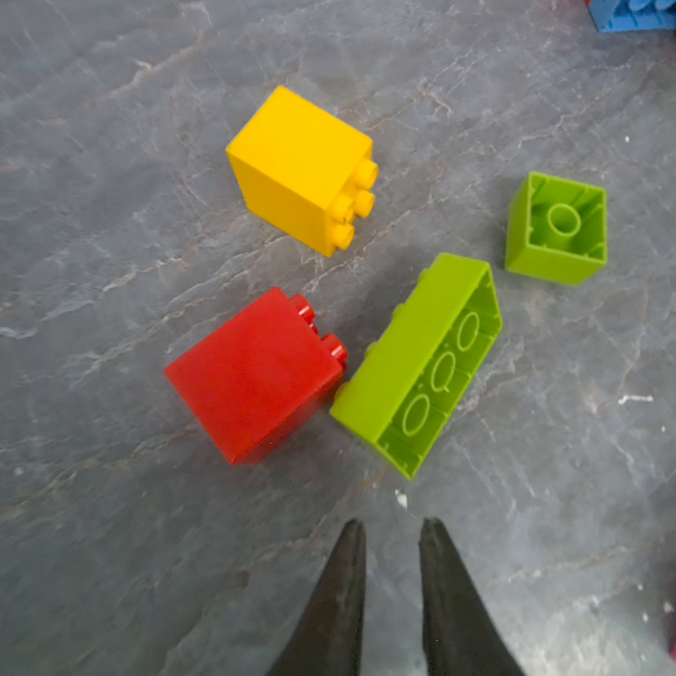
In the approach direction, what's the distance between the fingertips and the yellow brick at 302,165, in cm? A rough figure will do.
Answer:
8 centimetres.
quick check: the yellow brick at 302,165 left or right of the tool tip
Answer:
Left.
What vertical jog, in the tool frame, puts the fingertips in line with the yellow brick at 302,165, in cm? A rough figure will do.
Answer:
Up by 8 centimetres.
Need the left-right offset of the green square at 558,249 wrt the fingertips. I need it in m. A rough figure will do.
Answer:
Right by 0.07 metres.
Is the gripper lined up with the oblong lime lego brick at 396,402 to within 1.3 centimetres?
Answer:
No.
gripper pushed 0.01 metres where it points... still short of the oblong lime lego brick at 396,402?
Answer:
Yes.
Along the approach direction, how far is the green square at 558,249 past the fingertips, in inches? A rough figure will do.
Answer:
3 inches.
